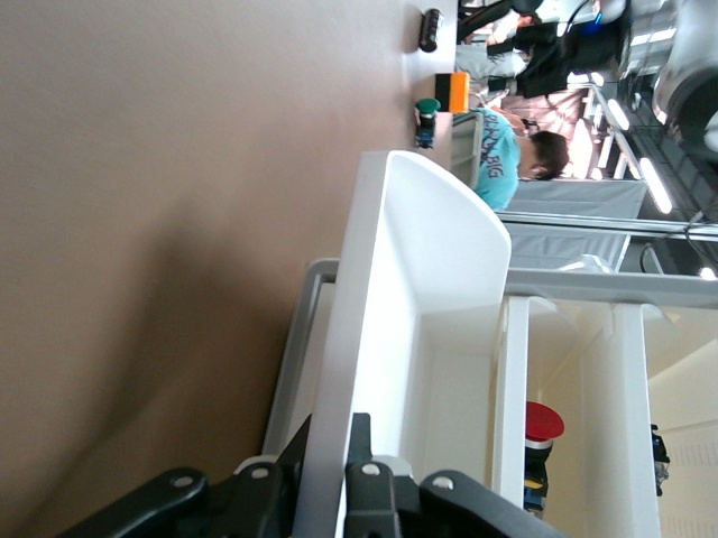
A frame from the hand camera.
What's the depth of the point at column 484, row 463 in this frame? I need it in inches.

11.2

Depth of the point at column 374, row 74 from the viewer? I need it in inches.

17.9

camera to the orange block distance pls
I need it in inches.

34.8

